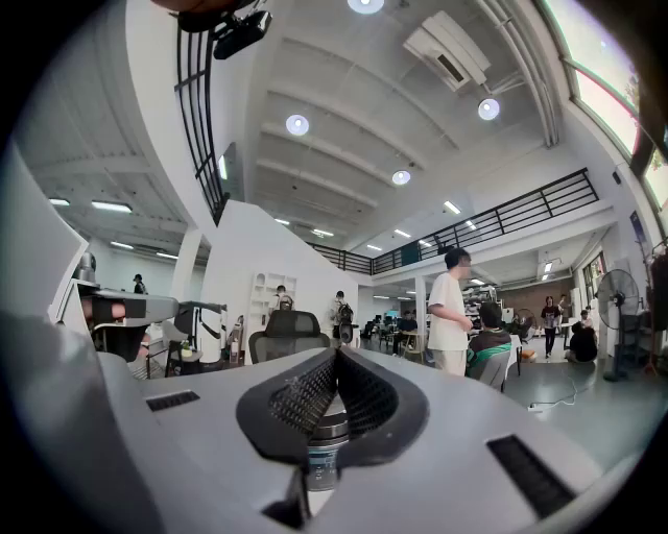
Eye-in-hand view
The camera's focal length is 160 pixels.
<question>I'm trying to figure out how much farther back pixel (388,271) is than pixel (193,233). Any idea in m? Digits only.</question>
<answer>3.62</answer>
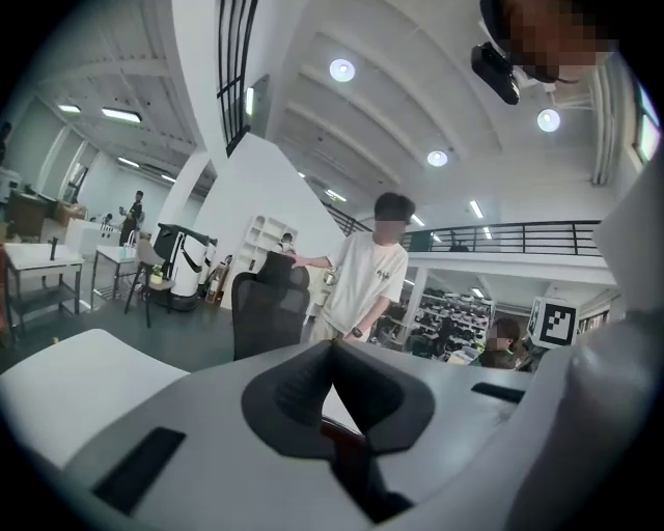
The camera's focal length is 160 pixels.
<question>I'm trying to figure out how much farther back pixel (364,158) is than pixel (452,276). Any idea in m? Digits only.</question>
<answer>1.52</answer>
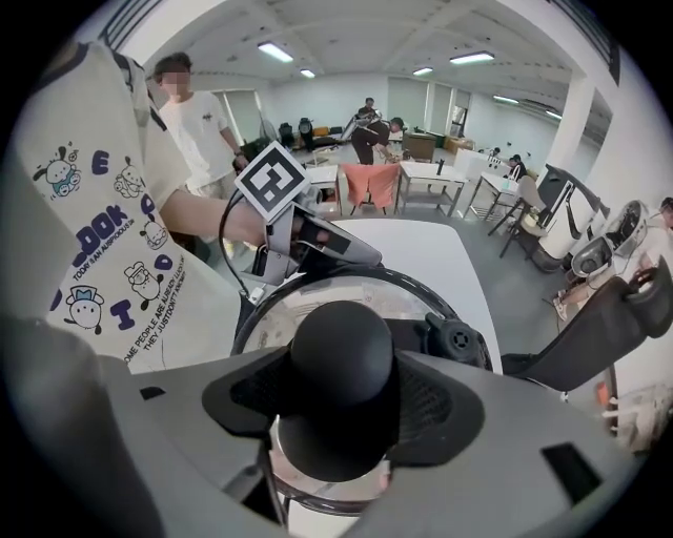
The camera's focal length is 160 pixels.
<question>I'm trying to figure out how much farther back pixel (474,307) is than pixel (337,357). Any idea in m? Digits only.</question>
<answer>0.26</answer>
